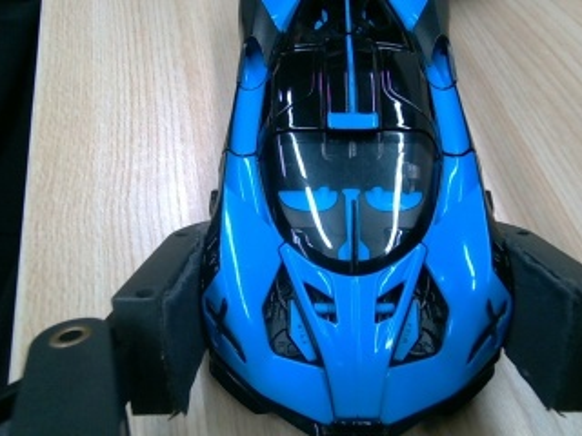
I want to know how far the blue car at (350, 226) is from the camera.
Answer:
7.4 centimetres
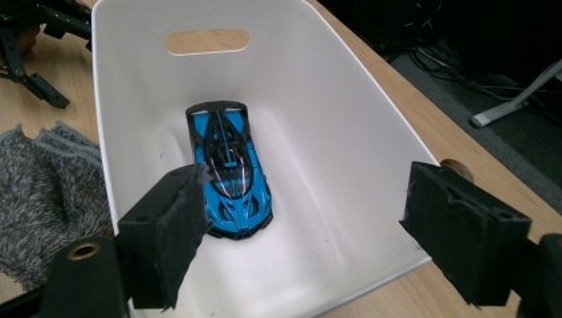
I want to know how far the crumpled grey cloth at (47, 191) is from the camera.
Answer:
22.7 centimetres
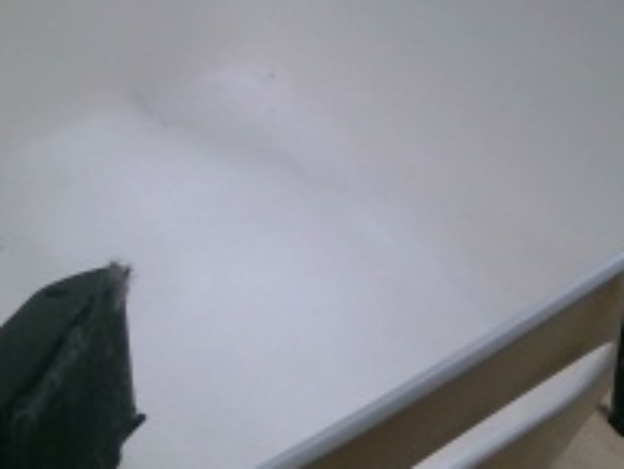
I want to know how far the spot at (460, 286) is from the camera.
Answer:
26.7 centimetres
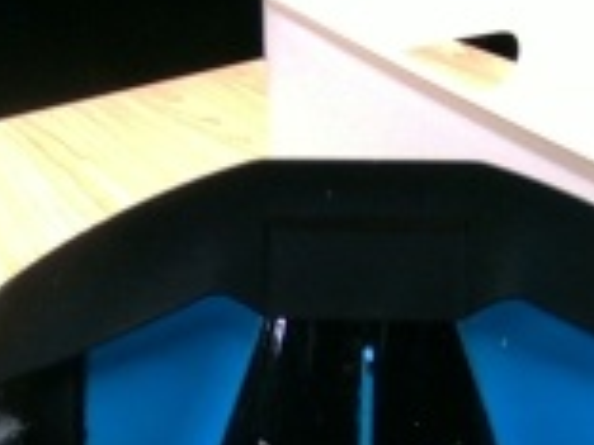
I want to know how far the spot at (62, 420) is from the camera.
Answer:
7.3 centimetres
